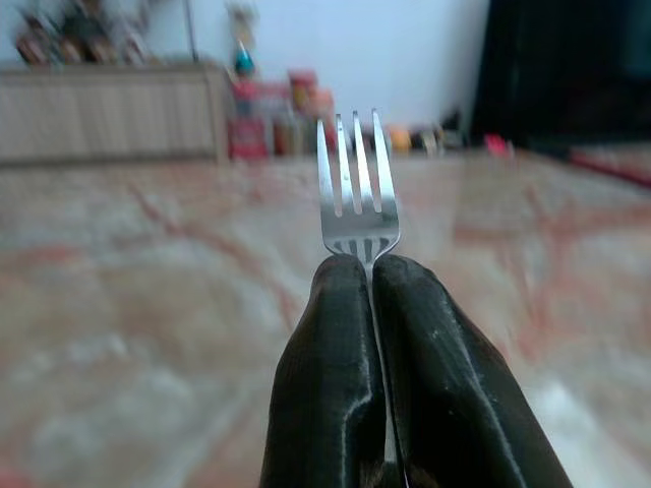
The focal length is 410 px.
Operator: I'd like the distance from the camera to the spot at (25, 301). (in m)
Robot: About 0.314 m from the camera.
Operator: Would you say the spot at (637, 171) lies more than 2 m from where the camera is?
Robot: no
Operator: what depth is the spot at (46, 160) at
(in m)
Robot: I'd estimate 0.803 m.
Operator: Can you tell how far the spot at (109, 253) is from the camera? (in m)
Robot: About 0.388 m from the camera.
